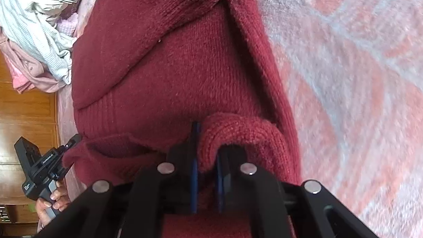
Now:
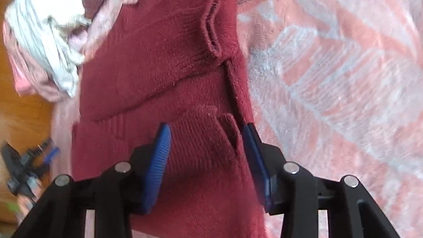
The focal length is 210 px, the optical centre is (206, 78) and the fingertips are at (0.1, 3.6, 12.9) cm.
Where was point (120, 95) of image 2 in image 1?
[104, 69]
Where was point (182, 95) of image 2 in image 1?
[172, 54]
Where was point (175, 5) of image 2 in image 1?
out of view
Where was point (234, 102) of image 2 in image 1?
[245, 48]
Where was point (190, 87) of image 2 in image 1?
[182, 41]
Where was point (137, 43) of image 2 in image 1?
[118, 4]
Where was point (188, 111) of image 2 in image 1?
[182, 74]
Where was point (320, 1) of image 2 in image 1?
out of view
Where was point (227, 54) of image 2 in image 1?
out of view
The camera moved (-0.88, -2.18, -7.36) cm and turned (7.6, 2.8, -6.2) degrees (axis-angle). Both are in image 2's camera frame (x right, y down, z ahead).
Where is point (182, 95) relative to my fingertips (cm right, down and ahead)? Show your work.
Match in image 1: (172, 54)
Lens distortion: small
Corrected for the turn = (172, 54) rotated by (-7.6, -2.8, 6.2) degrees = (163, 78)
Shift in x = 163 − 182 = -19 px
Pixels from centre = 163 − 206 = -43 px
Depth = (focal length × move right − pixels from centre × move ahead) / shift = (210 × (-0.88) − (-43) × (-7.36)) / (-19) = (-184.8 − 316.48) / (-19) = -501.28 / (-19) = 26.4 cm
Right of the camera = (x − centre x) × depth / focal length = (182 − 206) × 26.4 / 210 = -3.0 cm
Down from the camera = (y − centre y) × depth / focal length = (95 − 78) × 26.4 / 210 = 2.1 cm
Offset = (right, down, depth) − fingertips = (-3.0, 2.1, 26.4) − (0.1, 3.6, 12.9) = (-3.1, -1.5, 13.5) cm
Is that point where the fingertips would close? no
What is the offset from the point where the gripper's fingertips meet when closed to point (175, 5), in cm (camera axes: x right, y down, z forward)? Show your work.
Match in image 1: out of view, so can't triangulate
Estimated depth ≈ 30.3 cm
Right of the camera ≈ -4.7 cm
Down from the camera ≈ -11.2 cm
Offset = (right, down, depth) − fingertips = (-4.7, -11.2, 30.3) − (0.1, 3.6, 12.9) = (-4.8, -14.8, 17.4) cm
Is that point where the fingertips would close? no
